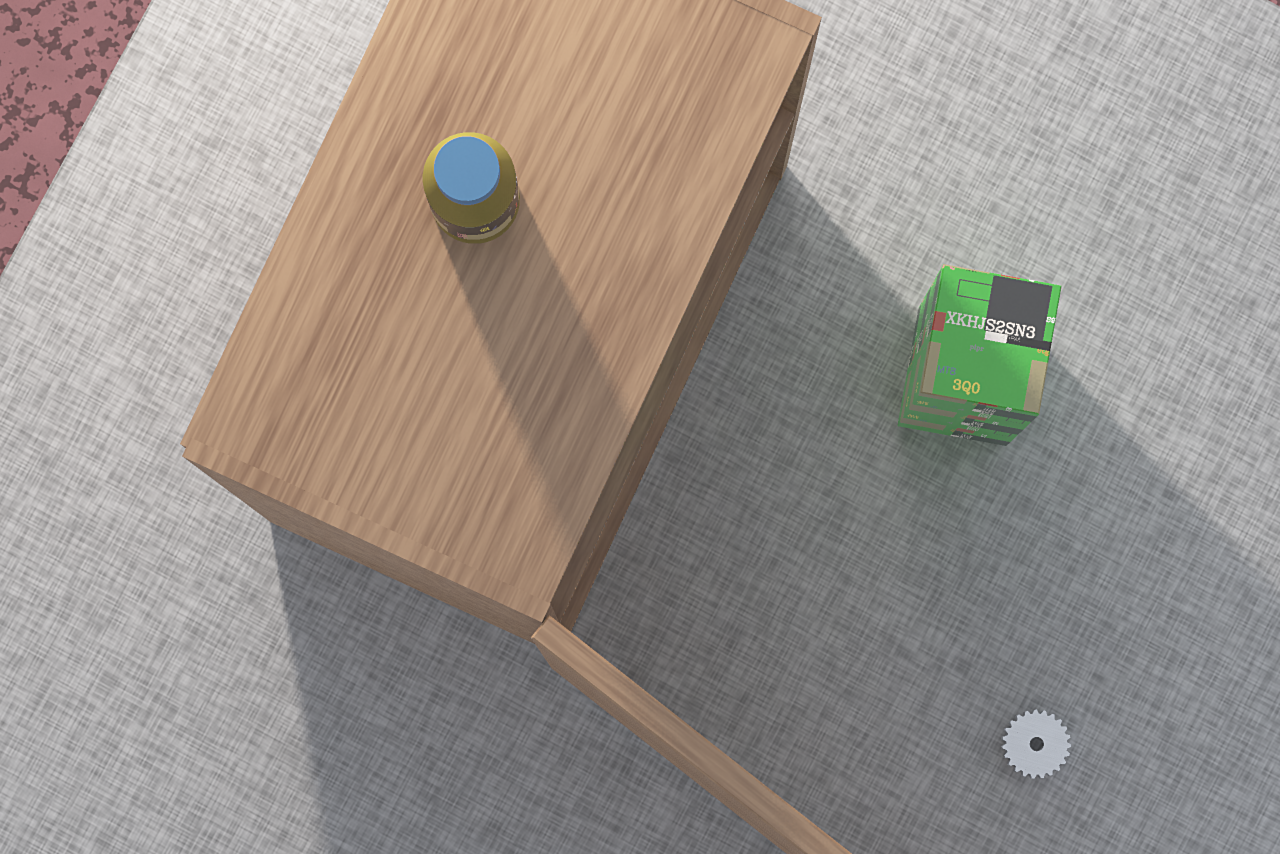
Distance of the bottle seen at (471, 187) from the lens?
Approximately 6.1 feet
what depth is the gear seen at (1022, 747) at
Approximately 7.9 feet
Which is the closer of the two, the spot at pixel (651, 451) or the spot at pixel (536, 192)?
The spot at pixel (536, 192)
